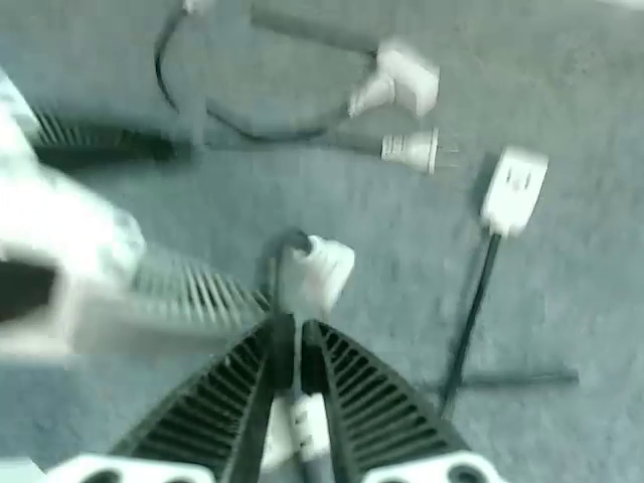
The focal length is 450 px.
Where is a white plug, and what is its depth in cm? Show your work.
Position in the image: (519, 173)
Edge pixels: (491, 183), (536, 200)
Apparent size = √((536 − 491)² + (200 − 183)²) = 48 px
Physical size ≈ 2.9 cm
Distance = focal length × physical size ÷ apparent size = 450 × 2.9 ÷ 48 = 27.2 cm
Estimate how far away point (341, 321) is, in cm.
28.1
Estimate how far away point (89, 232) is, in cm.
11.5
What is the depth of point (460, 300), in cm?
28.0
